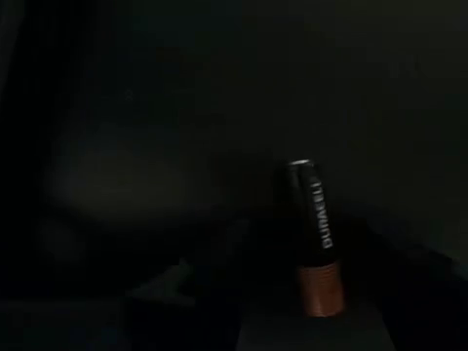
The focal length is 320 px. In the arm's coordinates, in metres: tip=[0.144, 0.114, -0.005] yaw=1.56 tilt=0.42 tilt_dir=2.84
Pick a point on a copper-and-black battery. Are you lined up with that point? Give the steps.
Copper-and-black battery: at (316, 243)
Spot straight below the gripper: (304, 233)
Error right in the picture ≈ 0.004 m
Error up in the picture ≈ -0.003 m
Picture right, in the arm's axes = (cos(yaw), sin(yaw)) = (cos(1.56), sin(1.56)) = (0.011, 1.000)
Picture up, in the arm's axes = (-sin(yaw), cos(yaw)) = (-1.000, 0.011)
Move = error right * picture right + error up * picture up = 0.004 * (0.011, 1.000) + (-0.003) * (-1.000, 0.011) = (0.003, 0.004) m
New position = tip + move = (0.144, 0.114) + (0.003, 0.004) = (0.147, 0.118) m
Distance to move = sqrt(0.003^2 + 0.004^2) = 0.005 m
Lined up (within 0.02 m)? 0.005 < 0.02, so yes
